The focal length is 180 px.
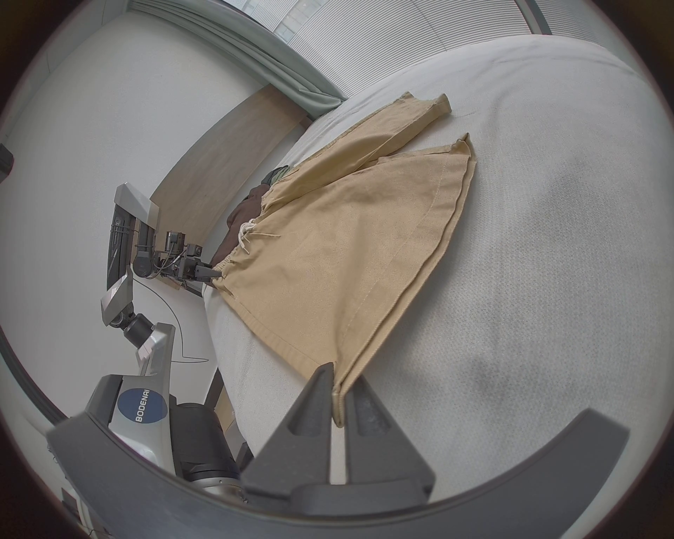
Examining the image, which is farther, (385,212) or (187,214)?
(187,214)

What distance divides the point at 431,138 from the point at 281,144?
1.228 metres

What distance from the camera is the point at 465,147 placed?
120 millimetres

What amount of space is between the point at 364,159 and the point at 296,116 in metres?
1.358

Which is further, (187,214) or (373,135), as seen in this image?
(187,214)

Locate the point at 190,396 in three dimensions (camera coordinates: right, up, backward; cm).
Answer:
(-93.0, -80.1, -80.5)

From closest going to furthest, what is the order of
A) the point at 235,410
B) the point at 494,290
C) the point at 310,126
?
the point at 494,290 → the point at 235,410 → the point at 310,126

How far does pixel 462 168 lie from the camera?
11.3 cm

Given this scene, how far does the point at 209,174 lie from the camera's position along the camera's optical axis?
0.815 metres

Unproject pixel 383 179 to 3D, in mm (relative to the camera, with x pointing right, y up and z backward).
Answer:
(47, 90, -167)

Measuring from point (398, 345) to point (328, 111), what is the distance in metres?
1.449

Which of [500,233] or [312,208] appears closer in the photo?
[500,233]

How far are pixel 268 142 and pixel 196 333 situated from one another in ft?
4.146

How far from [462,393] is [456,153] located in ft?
0.591

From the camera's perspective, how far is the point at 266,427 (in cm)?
13.6

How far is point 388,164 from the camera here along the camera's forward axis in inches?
6.79

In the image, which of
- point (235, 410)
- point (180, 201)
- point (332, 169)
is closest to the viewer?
point (235, 410)

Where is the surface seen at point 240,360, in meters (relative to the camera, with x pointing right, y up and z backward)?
(-0.137, -0.129, -0.225)

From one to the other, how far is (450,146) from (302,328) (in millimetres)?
216

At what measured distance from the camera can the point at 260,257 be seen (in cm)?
29.5

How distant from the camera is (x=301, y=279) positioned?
187mm

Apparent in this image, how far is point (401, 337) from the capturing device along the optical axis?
4.06 inches

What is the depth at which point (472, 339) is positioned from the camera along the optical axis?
76 millimetres
